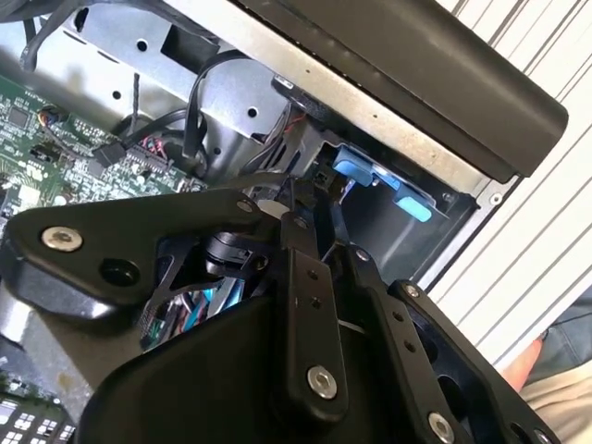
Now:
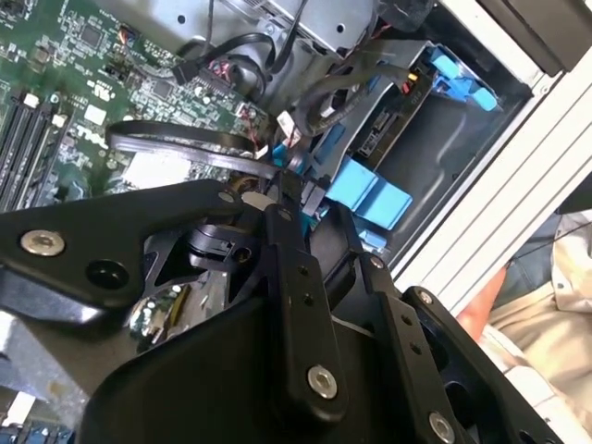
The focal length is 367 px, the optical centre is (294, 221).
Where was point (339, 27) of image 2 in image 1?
[250, 111]
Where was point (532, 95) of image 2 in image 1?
[478, 206]
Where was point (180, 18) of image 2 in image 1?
[115, 93]
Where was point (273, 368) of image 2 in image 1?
on the gripper
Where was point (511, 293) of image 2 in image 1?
[550, 367]
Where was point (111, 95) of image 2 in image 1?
[44, 175]
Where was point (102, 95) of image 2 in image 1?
[34, 175]
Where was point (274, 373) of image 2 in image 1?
on the gripper
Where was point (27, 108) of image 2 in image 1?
out of view
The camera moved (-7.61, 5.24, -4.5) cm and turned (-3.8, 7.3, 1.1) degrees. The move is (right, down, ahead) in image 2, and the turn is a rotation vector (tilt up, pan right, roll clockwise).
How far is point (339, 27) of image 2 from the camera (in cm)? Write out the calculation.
Same point in image 1: (250, 111)
Lens distortion: small
Without the rotation = (250, 111) rotated by (3.8, -7.3, -1.1) degrees = (197, 82)
Parallax in x = 197 - 339 = -142 px
Pixels from centre = 197 - 294 = -97 px
Depth = (focal length · move right - pixels from centre · move ahead) / parallax = (367 · (-7.61) - (-97) · (-4.5)) / (-142) = (-2792.87 - 436.5) / (-142) = -3229.37 / (-142) = 22.7 cm
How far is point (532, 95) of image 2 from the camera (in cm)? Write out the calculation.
Same point in image 1: (478, 206)
Lens distortion: small
Without the rotation = (478, 206) rotated by (3.8, -7.3, -1.1) degrees = (423, 180)
Parallax in x = 423 - 532 = -109 px
Pixels from centre = 423 - 294 = 129 px
Depth = (focal length · move right - pixels from centre · move ahead) / parallax = (367 · (-7.61) - 129 · (-4.5)) / (-109) = (-2792.87 - (-580.5)) / (-109) = -2212.37 / (-109) = 20.3 cm
